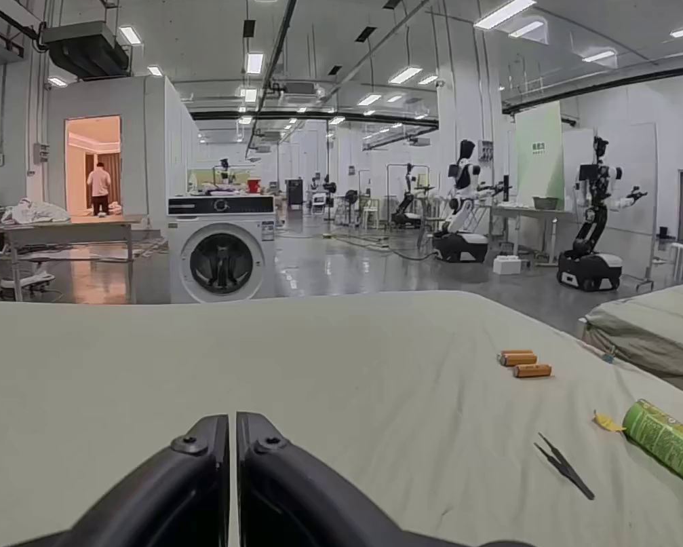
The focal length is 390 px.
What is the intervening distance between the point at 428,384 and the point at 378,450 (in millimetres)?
196

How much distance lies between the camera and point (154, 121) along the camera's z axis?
5938mm

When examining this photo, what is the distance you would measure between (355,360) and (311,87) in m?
8.080

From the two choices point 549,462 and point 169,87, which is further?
point 169,87

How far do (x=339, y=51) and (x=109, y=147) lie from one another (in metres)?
5.962

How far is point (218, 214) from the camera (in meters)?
1.959

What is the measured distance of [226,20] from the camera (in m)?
7.433

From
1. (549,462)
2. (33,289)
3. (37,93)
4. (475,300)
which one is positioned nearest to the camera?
(549,462)

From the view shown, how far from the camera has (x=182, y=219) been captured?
6.265 feet

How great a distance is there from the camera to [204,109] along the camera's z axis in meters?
7.633

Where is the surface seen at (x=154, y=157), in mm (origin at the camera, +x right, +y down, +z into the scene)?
(-3269, -2082, 6071)

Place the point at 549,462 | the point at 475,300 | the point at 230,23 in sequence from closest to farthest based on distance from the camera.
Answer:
the point at 549,462 < the point at 475,300 < the point at 230,23

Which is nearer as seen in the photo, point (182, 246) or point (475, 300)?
point (475, 300)

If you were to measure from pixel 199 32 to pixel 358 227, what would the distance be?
5.849 metres

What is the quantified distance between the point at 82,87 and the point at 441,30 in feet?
22.842

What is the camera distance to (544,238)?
5.341 meters

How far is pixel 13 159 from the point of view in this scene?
4.625 metres

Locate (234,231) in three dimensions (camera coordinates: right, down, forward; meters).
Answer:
(-0.571, -0.224, 2.005)

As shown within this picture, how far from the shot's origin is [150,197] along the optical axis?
6185 millimetres

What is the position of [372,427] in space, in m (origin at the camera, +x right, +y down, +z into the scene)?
(0.048, 0.200, 0.488)

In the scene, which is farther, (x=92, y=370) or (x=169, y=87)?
(x=169, y=87)

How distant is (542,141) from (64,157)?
7.926m

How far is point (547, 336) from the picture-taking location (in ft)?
2.722
